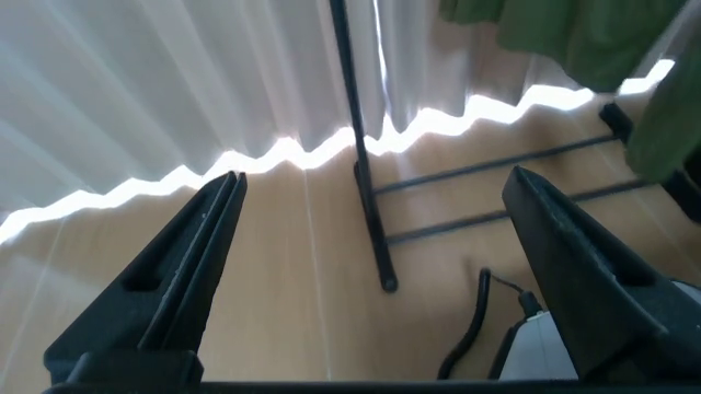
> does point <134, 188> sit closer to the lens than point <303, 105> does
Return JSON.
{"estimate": false}
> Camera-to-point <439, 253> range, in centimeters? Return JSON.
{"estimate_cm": 85.0}
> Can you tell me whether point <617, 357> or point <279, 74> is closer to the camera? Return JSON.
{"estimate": "point <617, 357>"}
